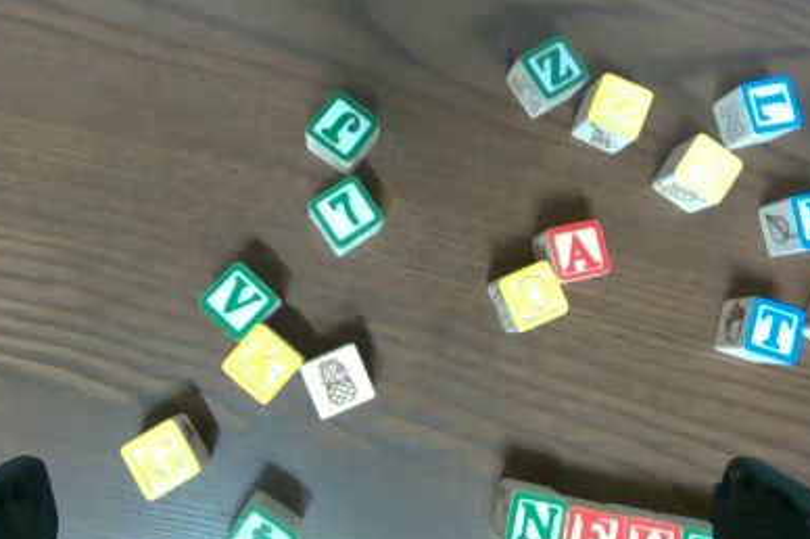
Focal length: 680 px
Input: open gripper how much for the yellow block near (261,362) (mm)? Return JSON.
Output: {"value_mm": 30}
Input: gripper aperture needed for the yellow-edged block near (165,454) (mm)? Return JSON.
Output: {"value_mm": 35}
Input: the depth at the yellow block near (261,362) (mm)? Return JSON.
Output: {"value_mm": 343}
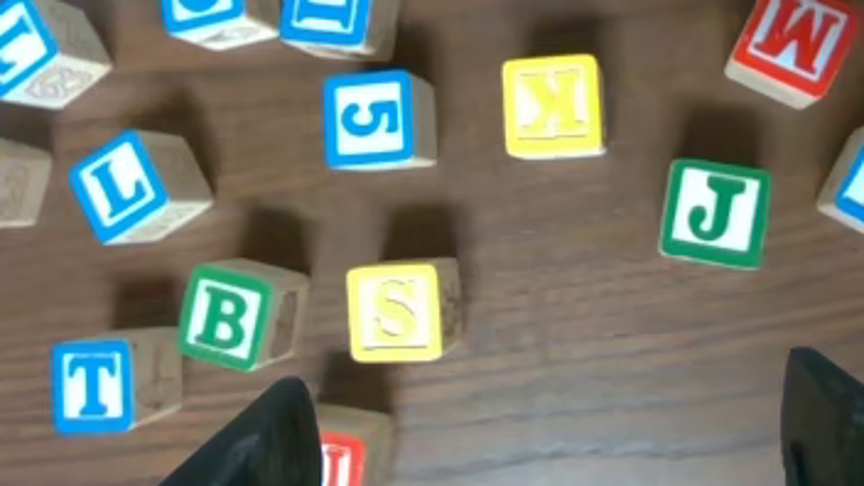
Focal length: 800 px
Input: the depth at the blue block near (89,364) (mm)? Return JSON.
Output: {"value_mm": 271}
